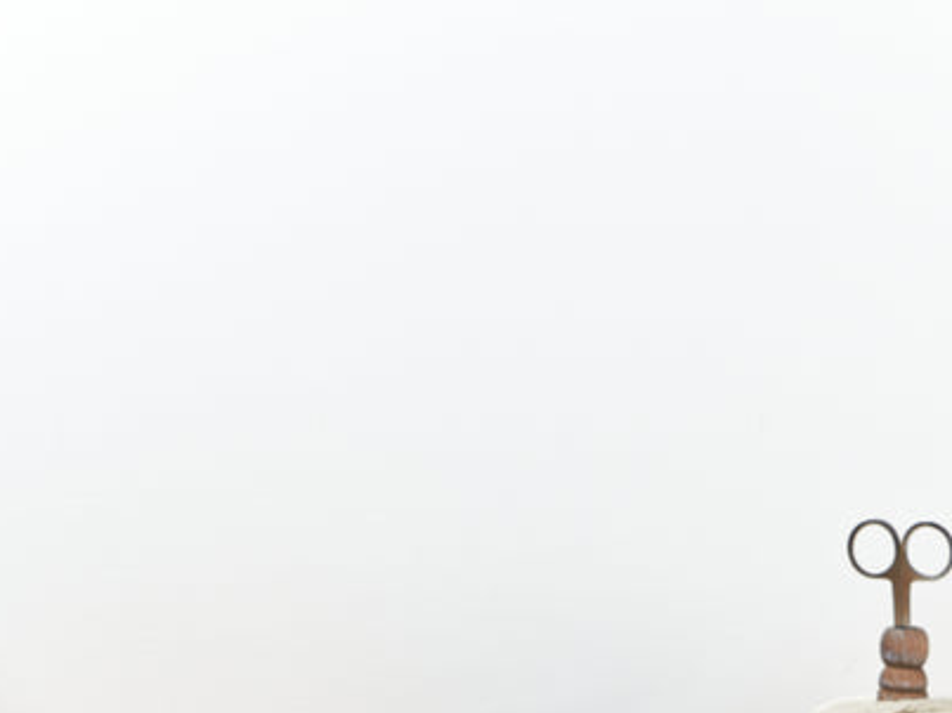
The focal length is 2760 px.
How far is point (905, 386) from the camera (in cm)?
129.4
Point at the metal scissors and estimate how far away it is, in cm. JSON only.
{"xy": [898, 560], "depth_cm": 120.9}
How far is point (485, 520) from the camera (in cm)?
129.1
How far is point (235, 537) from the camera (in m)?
1.290
